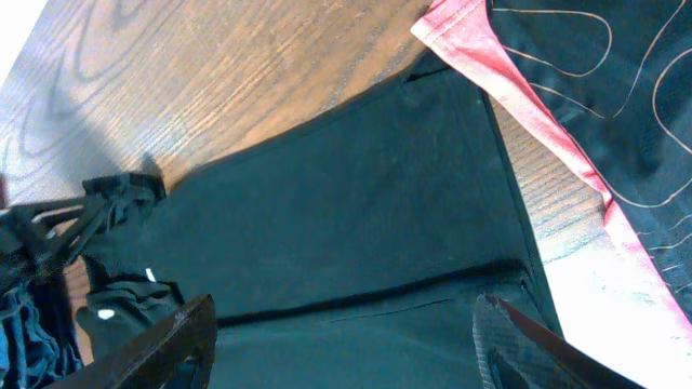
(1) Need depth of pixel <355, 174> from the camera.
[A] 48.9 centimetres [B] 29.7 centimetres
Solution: B
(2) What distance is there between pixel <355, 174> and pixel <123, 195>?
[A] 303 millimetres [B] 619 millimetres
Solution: A
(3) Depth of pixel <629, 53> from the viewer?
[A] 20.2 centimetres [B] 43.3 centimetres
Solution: A
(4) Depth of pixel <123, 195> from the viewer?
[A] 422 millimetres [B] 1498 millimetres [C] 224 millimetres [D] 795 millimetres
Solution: A
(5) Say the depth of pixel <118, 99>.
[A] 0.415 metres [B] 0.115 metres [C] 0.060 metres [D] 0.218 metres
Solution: A
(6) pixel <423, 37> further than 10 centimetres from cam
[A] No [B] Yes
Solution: B
